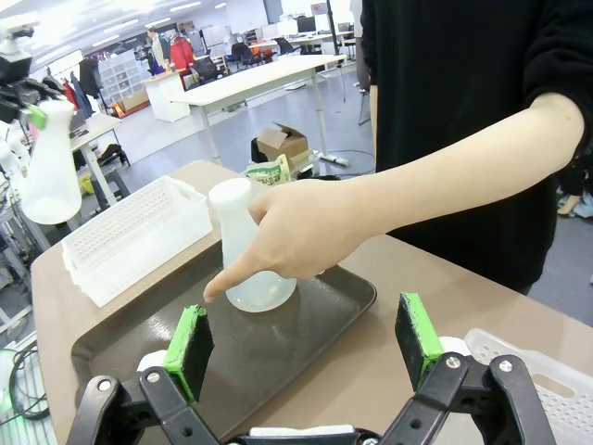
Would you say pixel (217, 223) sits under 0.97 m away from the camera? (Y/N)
Y
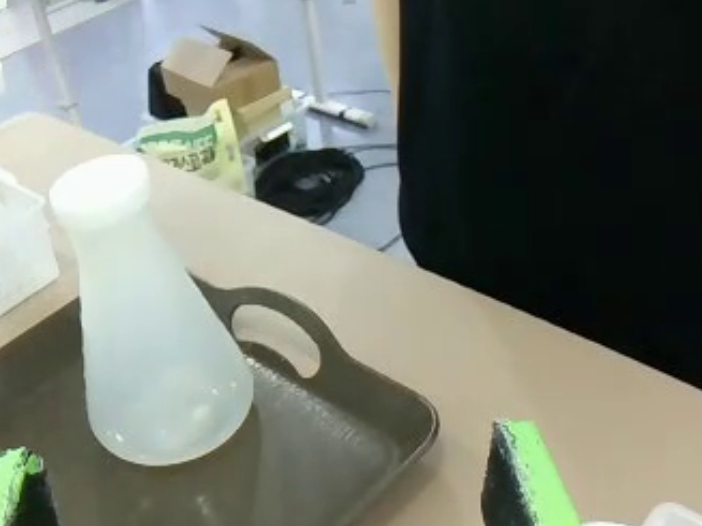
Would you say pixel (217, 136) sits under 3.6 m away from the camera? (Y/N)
Y
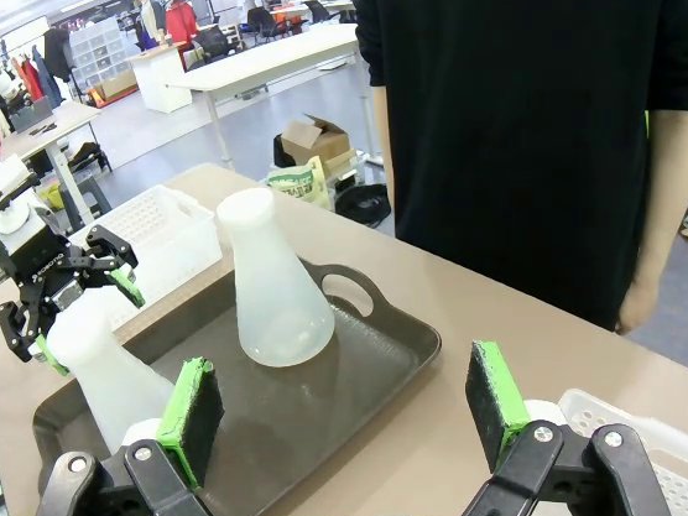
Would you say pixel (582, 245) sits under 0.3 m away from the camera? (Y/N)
N
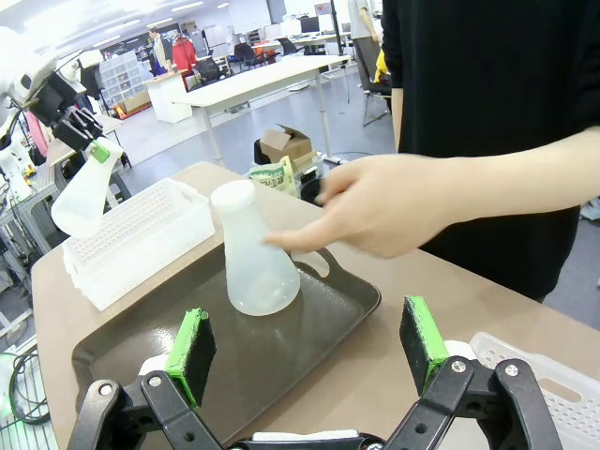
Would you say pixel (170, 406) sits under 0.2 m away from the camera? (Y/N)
Y
